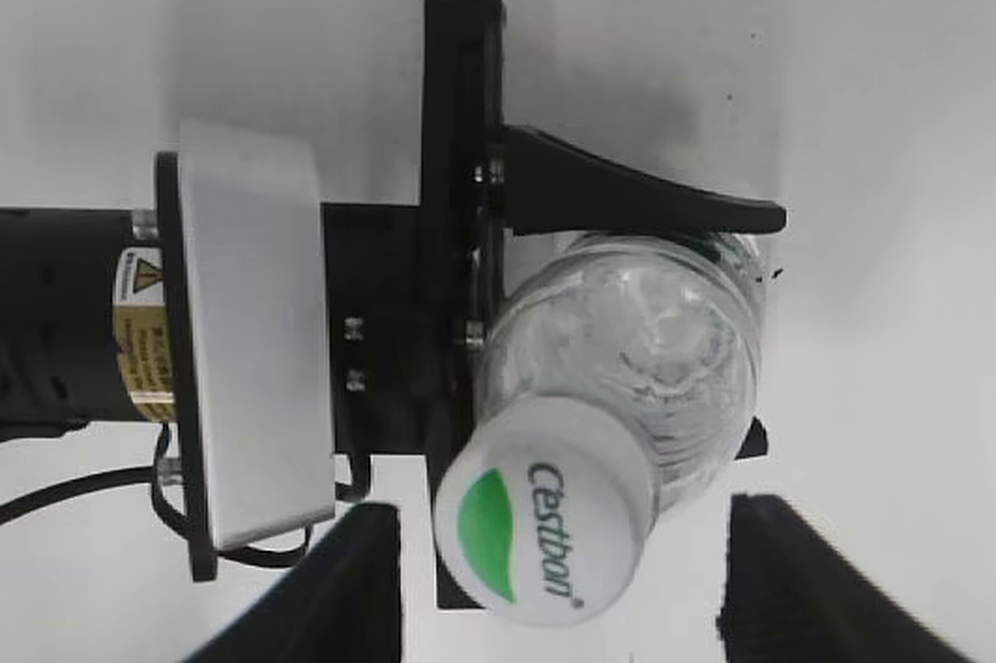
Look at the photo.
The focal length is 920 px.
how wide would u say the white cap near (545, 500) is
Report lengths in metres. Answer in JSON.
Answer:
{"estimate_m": 0.030}
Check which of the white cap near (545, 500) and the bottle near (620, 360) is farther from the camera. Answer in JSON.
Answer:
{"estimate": "bottle"}
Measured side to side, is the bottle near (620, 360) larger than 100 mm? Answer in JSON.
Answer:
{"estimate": false}
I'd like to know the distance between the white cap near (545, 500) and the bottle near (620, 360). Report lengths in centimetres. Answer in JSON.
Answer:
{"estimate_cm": 5.8}
